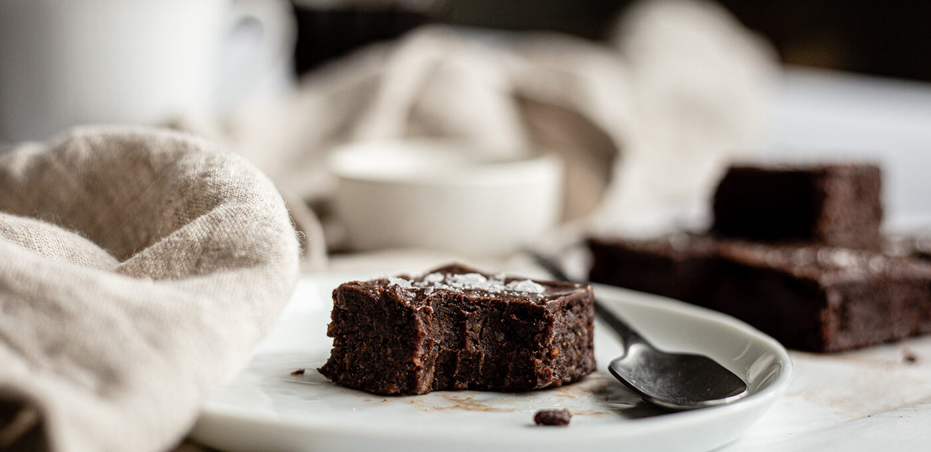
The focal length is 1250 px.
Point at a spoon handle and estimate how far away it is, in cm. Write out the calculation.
Pixel: (598, 305)
Endpoints: (531, 249), (651, 346)
Size in the image = √((651 - 531)² + (346 - 249)²) = 154 px
Physical size ≈ 4.3 cm
Depth = focal length × physical size / size in the image = 1250 × 4.3 / 154 = 34.9 cm
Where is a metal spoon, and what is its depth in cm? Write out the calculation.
Pixel: (661, 365)
Endpoints: (529, 251), (723, 403)
Size in the image = √((723 - 529)² + (403 - 251)²) = 246 px
Physical size ≈ 6.1 cm
Depth = focal length × physical size / size in the image = 1250 × 6.1 / 246 = 31.0 cm
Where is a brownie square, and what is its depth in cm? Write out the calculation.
Pixel: (460, 334)
Endpoints: (328, 334), (592, 330)
Size in the image = √((592 - 328)² + (334 - 330)²) = 264 px
Physical size ≈ 6.5 cm
Depth = focal length × physical size / size in the image = 1250 × 6.5 / 264 = 30.8 cm
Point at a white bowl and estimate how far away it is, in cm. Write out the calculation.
Pixel: (443, 197)
Endpoints: (337, 190), (560, 203)
Size in the image = √((560 - 337)² + (203 - 190)²) = 223 px
Physical size ≈ 8.4 cm
Depth = focal length × physical size / size in the image = 1250 × 8.4 / 223 = 47.1 cm
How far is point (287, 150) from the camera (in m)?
0.546
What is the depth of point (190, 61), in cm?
46.8
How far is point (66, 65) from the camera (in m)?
0.432
